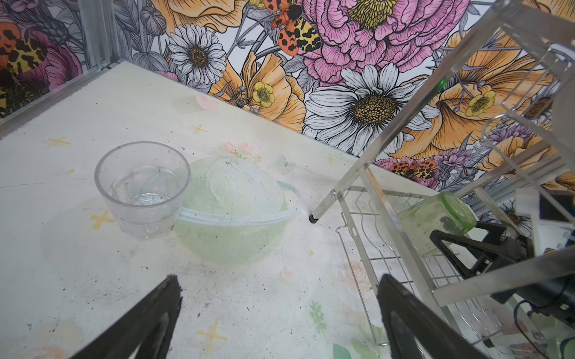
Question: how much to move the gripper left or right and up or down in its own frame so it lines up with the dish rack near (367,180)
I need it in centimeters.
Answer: right 11.7; down 3.9

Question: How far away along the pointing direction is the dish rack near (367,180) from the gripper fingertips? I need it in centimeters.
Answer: 17.0

